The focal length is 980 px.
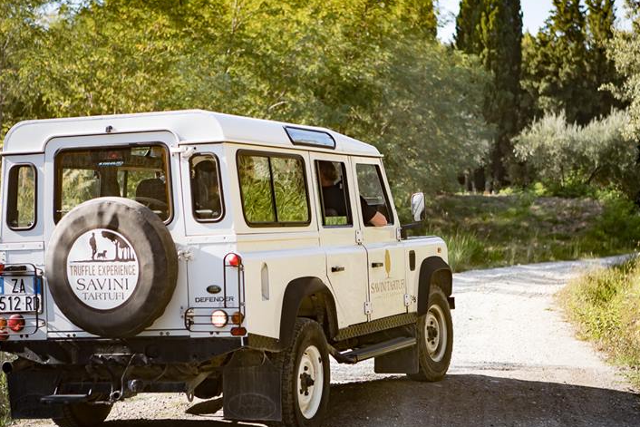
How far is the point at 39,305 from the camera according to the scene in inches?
273

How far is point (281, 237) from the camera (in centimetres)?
726

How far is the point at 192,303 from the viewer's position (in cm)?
657

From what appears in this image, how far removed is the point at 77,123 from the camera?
7082 millimetres

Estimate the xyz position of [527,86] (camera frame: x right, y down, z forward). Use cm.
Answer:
(1112, -681, 5225)

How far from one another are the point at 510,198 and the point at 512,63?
15716 mm

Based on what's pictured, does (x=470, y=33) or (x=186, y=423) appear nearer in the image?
(x=186, y=423)

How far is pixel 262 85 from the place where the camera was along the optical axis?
68.8 ft

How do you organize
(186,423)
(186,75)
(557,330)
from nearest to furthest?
(186,423) → (557,330) → (186,75)

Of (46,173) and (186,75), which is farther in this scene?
(186,75)

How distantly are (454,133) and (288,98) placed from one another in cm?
782

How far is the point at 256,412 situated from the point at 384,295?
241 cm

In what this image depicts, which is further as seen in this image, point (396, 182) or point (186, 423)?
point (396, 182)

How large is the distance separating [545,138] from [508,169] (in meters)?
8.53

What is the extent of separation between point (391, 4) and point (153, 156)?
64.3 ft

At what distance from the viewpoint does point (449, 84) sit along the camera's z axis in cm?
3004

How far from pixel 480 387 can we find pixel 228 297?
405 cm

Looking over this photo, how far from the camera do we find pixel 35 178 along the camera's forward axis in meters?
7.24

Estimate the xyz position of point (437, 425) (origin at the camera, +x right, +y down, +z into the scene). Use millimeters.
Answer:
(937, 1693, 7804)

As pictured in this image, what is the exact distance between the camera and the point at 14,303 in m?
6.98

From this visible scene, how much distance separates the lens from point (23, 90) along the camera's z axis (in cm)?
2603

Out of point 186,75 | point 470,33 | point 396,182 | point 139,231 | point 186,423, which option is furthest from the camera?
point 470,33

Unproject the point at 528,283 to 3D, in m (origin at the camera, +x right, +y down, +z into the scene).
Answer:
(4.34, 1.45, 20.23)
